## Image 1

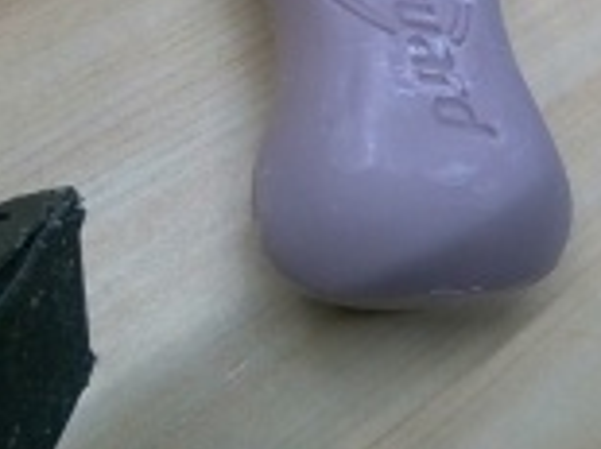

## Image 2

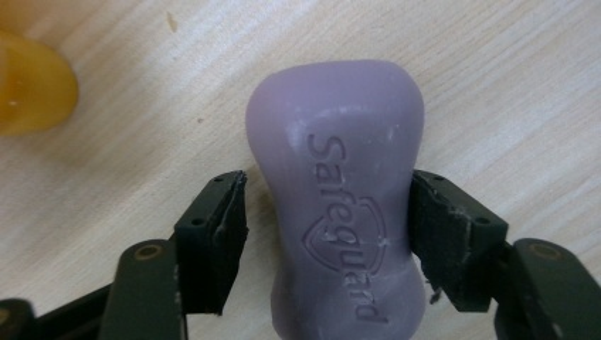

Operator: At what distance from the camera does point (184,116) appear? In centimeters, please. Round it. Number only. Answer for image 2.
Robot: 13
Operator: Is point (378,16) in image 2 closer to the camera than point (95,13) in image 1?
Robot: Yes.
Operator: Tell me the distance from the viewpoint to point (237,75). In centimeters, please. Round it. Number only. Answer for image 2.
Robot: 13
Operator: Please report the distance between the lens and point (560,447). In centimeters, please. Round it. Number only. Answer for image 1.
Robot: 17
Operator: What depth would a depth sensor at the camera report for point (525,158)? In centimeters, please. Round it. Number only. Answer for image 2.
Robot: 14
